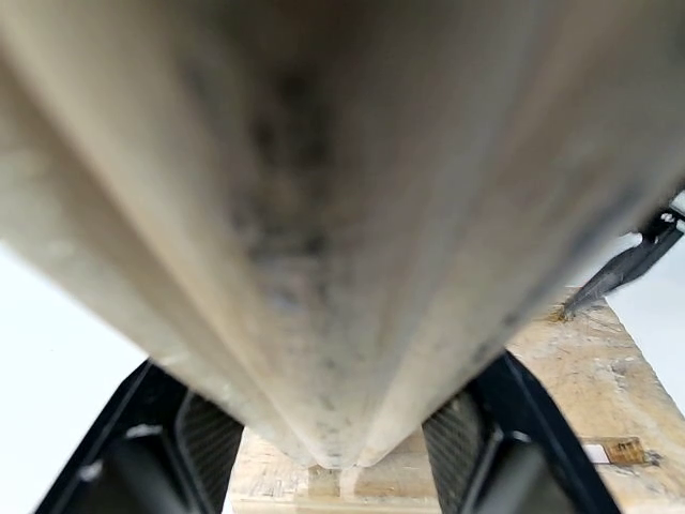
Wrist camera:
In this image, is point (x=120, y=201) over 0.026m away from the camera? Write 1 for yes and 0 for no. 1
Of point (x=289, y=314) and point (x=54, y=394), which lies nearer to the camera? Point (x=289, y=314) is closer to the camera.
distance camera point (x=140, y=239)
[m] About 0.041m from the camera.
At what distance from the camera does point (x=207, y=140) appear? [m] Looks like 0.033m.
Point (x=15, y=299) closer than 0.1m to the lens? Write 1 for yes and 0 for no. 0
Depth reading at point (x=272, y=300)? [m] It's roughly 0.045m from the lens.
